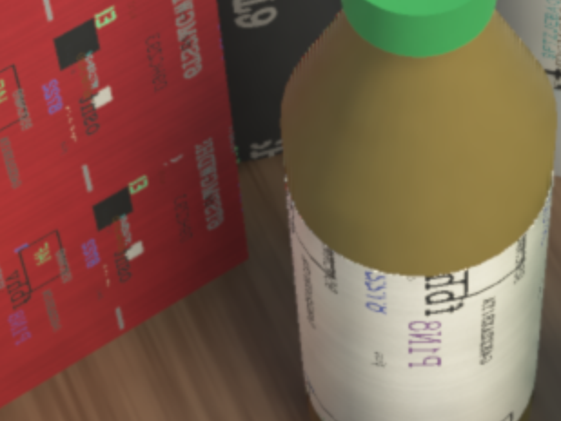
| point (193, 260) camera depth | 0.580 m. |
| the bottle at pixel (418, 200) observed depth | 0.449 m. |
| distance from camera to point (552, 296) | 0.586 m. |
